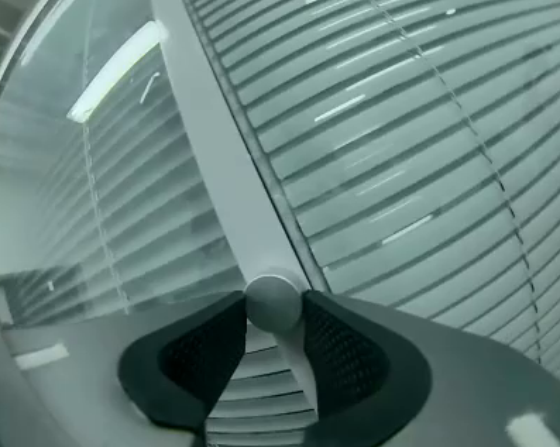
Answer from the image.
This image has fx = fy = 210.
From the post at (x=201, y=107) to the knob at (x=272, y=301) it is 4.7 inches.
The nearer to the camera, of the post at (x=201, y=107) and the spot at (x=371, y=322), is the spot at (x=371, y=322).
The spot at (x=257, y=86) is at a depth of 5.4 inches.
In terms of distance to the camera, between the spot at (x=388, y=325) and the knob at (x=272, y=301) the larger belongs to the knob at (x=272, y=301).
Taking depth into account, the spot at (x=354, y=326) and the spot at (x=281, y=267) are 2.2 inches apart.
